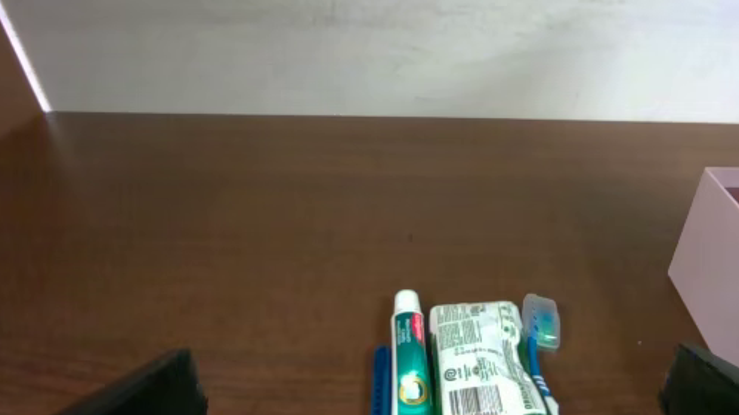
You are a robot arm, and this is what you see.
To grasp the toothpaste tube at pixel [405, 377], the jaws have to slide left.
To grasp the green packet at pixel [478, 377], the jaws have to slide right.
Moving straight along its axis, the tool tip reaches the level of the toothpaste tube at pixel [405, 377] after 12.6 centimeters.
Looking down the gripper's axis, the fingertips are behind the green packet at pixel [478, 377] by 11.4 centimeters.
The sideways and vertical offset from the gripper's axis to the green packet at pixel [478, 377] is 2.2 centimeters to the right and 12.0 centimeters down.
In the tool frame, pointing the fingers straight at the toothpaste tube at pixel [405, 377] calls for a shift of 1.7 centimeters to the left and 13.3 centimeters down.
